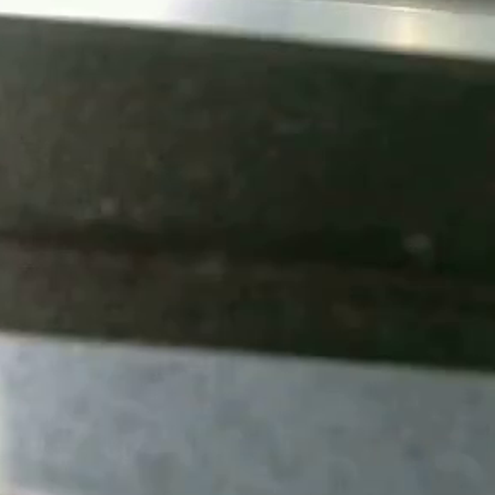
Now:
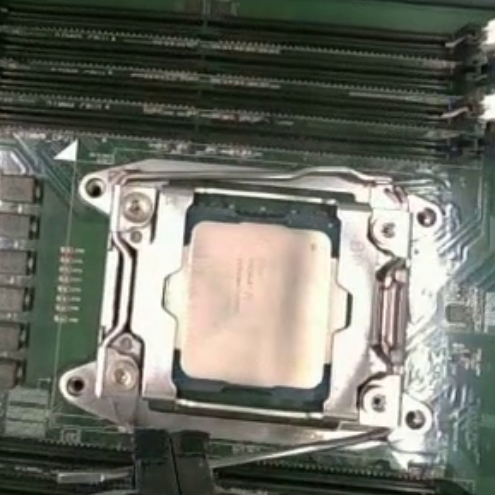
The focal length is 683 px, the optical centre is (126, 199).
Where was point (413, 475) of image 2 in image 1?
out of view
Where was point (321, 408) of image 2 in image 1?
out of view
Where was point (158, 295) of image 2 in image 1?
out of view
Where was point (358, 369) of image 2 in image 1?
out of view
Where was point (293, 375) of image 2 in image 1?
out of view
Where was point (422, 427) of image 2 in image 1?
out of view
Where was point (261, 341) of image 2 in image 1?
out of view
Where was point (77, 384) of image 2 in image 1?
out of view
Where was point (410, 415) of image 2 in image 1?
out of view
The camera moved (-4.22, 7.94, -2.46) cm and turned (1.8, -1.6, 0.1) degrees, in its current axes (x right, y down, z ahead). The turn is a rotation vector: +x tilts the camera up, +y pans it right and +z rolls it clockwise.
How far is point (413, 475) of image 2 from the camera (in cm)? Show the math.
In image 1: out of view, so can't triangulate
Depth ≈ 18.5 cm
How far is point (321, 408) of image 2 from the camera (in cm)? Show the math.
In image 1: out of view, so can't triangulate
Depth ≈ 18.2 cm
